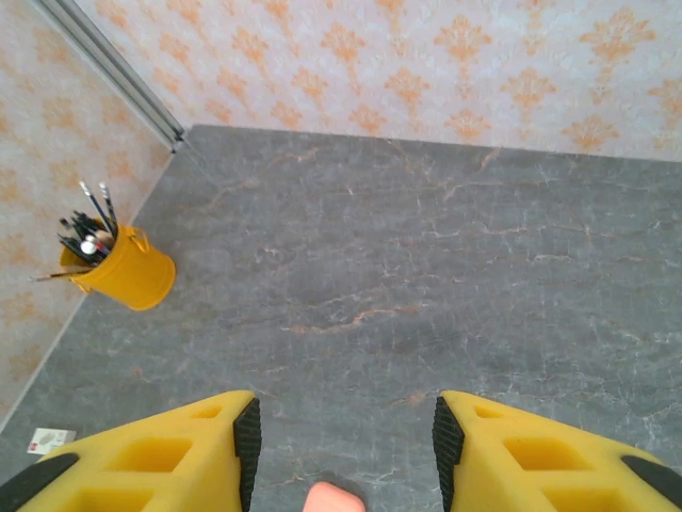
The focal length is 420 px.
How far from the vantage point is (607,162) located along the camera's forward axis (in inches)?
19.65

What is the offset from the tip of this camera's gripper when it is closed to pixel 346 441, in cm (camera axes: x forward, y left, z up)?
(34.6, -0.1, -16.4)

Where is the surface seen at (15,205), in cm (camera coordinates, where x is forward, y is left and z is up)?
(61.6, 49.2, 7.0)

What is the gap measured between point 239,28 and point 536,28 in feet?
1.187

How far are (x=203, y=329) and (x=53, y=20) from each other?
0.506 m

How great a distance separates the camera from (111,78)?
697 mm

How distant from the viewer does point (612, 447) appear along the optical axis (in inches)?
2.57

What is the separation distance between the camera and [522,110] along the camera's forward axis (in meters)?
0.494

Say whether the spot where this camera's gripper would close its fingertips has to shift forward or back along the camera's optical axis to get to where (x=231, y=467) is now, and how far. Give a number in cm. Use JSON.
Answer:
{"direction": "back", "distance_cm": 1.9}

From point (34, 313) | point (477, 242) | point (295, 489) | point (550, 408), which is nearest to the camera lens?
point (550, 408)

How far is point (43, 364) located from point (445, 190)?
642 mm

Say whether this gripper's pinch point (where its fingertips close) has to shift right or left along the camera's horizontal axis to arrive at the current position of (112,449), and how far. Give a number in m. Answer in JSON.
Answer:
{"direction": "left", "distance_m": 0.037}

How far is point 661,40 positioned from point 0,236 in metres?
0.841

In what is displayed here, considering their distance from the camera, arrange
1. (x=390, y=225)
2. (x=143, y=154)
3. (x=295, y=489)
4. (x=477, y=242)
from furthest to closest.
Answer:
1. (x=143, y=154)
2. (x=390, y=225)
3. (x=477, y=242)
4. (x=295, y=489)

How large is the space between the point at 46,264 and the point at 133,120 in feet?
0.962

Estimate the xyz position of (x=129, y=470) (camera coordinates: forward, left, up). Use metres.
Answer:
(0.061, 0.032, -0.032)

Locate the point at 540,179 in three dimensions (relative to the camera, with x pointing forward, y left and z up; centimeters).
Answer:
(51.5, -24.3, 9.0)

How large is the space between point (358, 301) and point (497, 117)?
28.6 centimetres

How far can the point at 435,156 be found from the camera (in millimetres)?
581

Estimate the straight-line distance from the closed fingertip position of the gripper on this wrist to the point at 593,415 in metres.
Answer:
0.390

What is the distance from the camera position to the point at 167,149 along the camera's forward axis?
83.6cm

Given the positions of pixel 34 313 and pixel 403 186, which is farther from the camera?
pixel 34 313

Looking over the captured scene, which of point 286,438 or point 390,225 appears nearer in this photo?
point 286,438

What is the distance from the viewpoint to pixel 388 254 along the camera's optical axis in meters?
0.530

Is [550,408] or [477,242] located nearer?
[550,408]

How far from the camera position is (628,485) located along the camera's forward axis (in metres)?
0.056

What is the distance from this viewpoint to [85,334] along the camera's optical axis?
2.037ft
